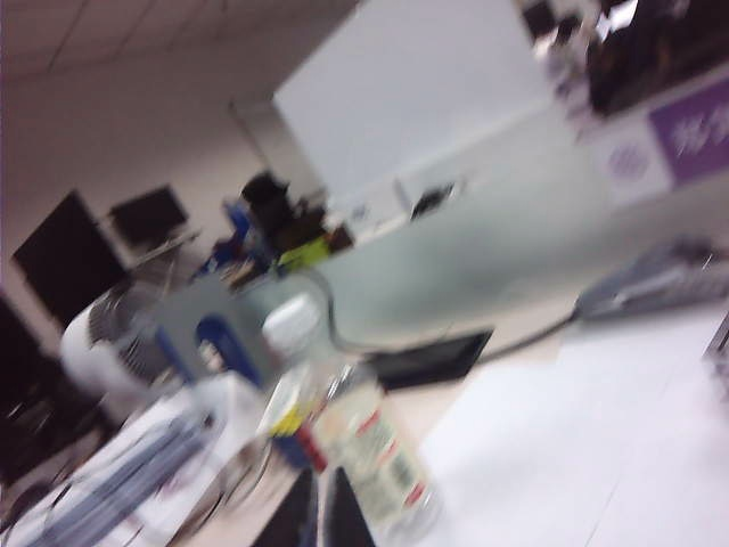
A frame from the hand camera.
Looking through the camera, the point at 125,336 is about 40.3 inches away.
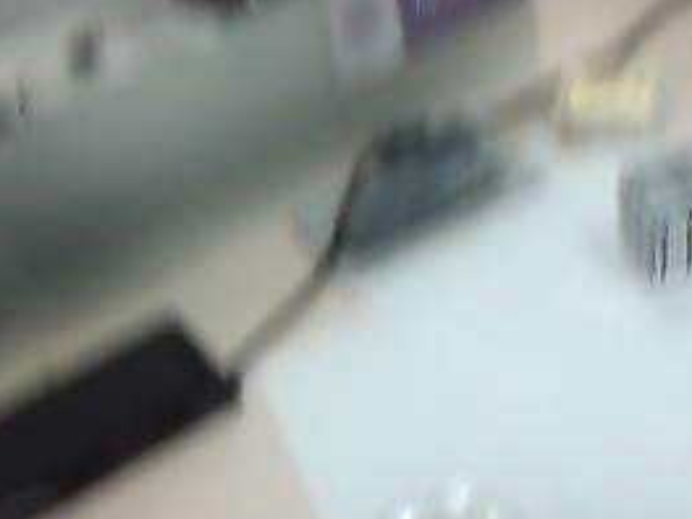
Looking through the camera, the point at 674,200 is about 30.7 inches away.
